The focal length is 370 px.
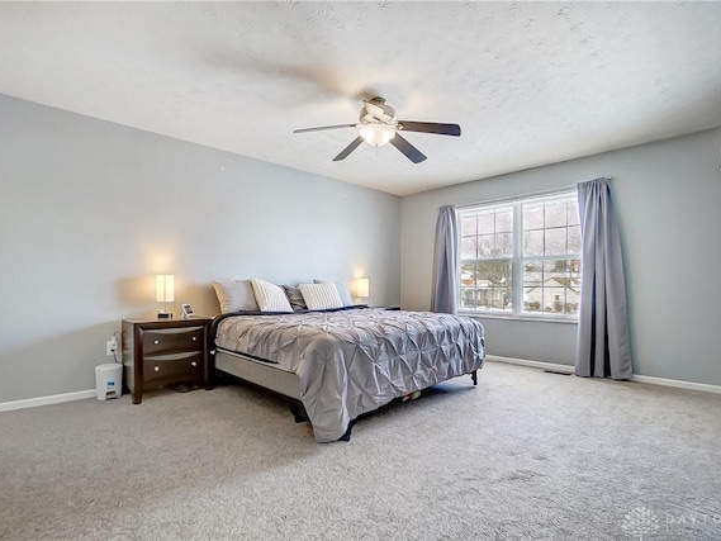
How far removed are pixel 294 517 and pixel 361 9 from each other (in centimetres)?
264

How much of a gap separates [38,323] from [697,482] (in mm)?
4789

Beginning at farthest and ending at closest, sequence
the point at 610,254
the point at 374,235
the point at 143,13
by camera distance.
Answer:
the point at 374,235, the point at 610,254, the point at 143,13

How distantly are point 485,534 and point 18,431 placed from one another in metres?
3.10

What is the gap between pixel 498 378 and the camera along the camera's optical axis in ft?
13.9

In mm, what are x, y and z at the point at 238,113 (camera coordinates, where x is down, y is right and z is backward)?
(-1437, -1115, -3422)

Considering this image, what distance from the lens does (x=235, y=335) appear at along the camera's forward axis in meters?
3.43

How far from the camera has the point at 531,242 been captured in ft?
16.8

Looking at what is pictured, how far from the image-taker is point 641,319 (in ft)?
13.6

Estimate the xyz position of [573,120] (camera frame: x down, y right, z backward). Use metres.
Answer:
(-1.41, 2.01, -3.57)

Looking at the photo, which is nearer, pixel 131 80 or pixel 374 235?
pixel 131 80

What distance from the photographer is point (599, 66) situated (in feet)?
8.73

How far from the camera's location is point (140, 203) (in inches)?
149

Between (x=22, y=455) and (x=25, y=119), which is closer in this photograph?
(x=22, y=455)

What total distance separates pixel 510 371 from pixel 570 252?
169 cm

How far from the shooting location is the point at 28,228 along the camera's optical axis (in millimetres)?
3188

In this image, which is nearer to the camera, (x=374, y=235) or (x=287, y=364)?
(x=287, y=364)

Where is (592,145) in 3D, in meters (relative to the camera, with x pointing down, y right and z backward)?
(-1.39, 2.57, -4.19)

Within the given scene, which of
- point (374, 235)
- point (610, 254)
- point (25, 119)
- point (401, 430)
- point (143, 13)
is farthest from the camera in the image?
point (374, 235)

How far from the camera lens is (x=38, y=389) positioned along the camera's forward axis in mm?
3217

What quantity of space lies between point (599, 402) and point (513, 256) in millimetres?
2322

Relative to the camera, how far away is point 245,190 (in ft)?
15.1

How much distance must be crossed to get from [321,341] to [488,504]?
132 centimetres
